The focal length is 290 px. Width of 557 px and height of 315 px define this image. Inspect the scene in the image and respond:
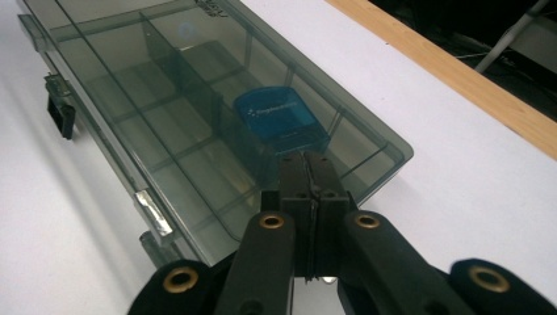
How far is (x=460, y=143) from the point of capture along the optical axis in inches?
9.55

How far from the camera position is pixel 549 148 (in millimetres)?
289

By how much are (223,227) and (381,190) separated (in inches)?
4.42

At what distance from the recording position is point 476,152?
240 millimetres

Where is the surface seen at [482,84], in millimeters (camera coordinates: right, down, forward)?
(243, -86, 336)

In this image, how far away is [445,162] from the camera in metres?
0.228

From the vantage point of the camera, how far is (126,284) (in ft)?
0.469

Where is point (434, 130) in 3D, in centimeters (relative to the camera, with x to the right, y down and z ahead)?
(13.5, -2.3, 24.6)

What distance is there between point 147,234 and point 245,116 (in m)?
0.098

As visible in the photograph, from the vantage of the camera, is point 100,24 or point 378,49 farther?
point 378,49

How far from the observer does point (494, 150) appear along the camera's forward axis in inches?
9.68

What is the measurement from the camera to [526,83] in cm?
156.0

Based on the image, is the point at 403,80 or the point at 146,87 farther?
the point at 403,80

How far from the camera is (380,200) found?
7.78 inches

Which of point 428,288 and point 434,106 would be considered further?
point 434,106

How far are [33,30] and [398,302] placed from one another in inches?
8.31

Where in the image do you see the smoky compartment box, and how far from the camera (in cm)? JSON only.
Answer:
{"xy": [164, 112], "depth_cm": 20.5}

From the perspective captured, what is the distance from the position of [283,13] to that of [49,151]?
0.252 meters
